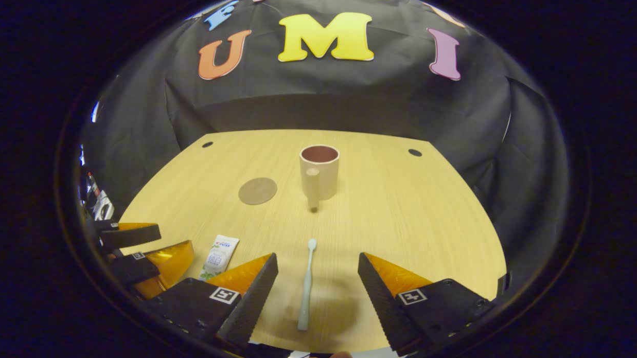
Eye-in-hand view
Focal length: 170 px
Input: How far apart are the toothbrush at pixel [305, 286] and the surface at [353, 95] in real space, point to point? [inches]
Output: 25.8
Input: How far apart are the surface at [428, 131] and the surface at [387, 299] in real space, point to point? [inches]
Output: 29.5
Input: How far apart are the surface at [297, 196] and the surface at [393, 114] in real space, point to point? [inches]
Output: 20.7
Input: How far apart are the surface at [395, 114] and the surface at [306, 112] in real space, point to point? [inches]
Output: 13.7
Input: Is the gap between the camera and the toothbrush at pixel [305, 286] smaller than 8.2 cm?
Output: No.
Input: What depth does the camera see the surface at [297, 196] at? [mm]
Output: 347
